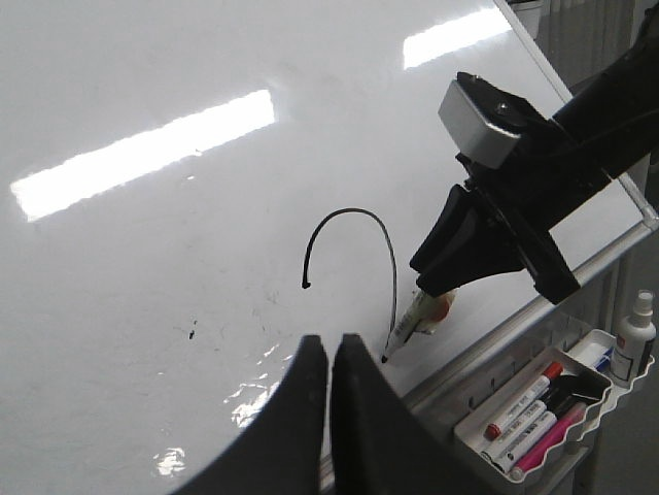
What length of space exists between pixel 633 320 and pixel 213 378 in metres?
0.527

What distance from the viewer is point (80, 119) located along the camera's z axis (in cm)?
40.3

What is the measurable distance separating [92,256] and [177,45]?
209 mm

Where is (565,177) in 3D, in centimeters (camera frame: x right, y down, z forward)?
(14.8, -3.1, 32.2)

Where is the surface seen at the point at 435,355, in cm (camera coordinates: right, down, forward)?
(9.2, 11.3, 44.8)

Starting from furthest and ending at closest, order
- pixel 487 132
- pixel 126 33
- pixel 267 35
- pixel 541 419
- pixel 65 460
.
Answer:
pixel 541 419
pixel 267 35
pixel 126 33
pixel 65 460
pixel 487 132

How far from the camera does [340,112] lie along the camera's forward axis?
1.666 feet

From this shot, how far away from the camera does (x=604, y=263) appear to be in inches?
22.47

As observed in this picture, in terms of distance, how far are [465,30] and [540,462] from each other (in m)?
0.495

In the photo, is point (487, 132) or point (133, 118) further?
point (133, 118)

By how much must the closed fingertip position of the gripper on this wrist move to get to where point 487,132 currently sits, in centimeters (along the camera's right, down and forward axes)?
(9.0, -8.7, 17.4)

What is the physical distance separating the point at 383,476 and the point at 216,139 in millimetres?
408

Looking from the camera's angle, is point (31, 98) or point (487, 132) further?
point (31, 98)

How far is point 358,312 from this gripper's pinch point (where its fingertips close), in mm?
322

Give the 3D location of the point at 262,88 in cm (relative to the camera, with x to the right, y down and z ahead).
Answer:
(-6.4, -13.1, 48.2)

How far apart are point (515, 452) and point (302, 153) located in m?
0.382

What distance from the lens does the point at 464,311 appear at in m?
0.477

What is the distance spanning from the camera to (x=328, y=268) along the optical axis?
1.441 ft

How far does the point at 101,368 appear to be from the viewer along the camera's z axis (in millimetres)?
346

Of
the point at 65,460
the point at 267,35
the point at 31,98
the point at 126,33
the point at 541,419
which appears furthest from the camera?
the point at 541,419

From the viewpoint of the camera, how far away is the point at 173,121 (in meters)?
0.434

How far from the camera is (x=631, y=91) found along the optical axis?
0.975ft

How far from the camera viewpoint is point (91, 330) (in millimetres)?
353

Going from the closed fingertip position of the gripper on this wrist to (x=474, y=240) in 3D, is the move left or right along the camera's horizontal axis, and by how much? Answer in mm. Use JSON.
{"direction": "right", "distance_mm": 98}

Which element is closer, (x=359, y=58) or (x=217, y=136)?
(x=217, y=136)

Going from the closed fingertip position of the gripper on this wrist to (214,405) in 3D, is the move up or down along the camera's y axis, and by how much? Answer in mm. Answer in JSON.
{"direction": "down", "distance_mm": 94}

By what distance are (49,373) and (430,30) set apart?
1.706 feet
